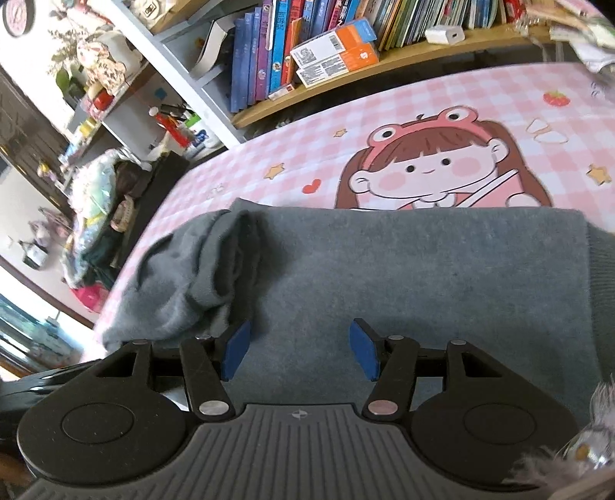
Measured point to point, the point at (x=497, y=217) and the pink checked cloth near (x=269, y=169) are 0.340 metres apart.
The range from the camera to the point at (x=459, y=409) is 0.051 metres.
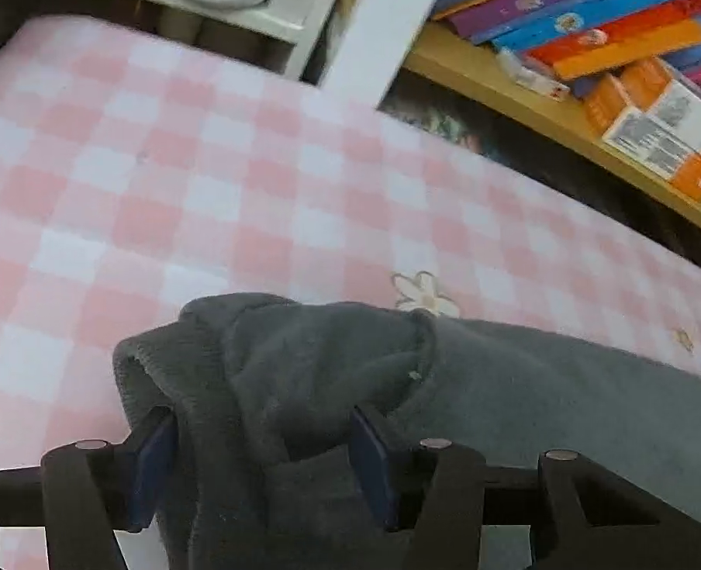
Measured point to point, the wooden bookshelf near (x=568, y=116) and the pink-and-white checked cloth near (x=126, y=178) are 0.331 metres apart.
The range from the camera to the pink-and-white checked cloth near (x=126, y=178) is 0.238 metres.
